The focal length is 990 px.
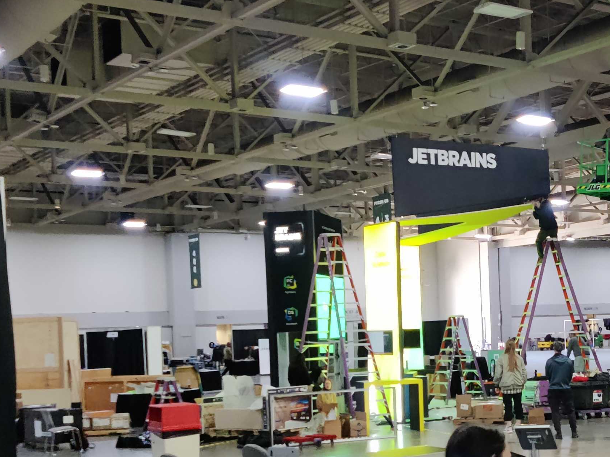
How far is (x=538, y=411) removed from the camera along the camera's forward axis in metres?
15.0

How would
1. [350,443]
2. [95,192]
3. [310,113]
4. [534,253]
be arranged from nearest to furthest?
[350,443] < [310,113] < [95,192] < [534,253]

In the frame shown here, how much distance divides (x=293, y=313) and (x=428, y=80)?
4.05 meters

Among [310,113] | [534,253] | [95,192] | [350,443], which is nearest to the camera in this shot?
[350,443]

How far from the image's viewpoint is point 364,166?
69.5ft

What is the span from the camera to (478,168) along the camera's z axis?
24.0ft

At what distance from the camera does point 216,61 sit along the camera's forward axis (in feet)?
47.9

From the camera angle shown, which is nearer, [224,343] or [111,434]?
[111,434]

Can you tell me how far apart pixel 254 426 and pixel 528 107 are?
7.01m

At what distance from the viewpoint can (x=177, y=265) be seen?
97.0 ft

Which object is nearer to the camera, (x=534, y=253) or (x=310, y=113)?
(x=310, y=113)

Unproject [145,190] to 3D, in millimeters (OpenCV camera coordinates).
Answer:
(-3278, -736, 21567)

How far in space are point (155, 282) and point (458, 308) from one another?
8823 mm

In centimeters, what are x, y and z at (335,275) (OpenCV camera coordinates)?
(48, 73, 1535)

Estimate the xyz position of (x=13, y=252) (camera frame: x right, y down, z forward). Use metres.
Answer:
(-7.66, 0.72, 27.68)

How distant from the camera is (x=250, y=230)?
2927cm

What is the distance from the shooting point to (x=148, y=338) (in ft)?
88.9

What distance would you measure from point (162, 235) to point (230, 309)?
9.61 ft

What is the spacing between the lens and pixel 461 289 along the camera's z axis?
28.0 metres

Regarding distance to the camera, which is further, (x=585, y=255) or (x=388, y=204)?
(x=585, y=255)

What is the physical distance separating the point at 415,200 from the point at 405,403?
28.9 feet

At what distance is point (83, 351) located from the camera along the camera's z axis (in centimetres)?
2745

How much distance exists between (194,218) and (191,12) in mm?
18893
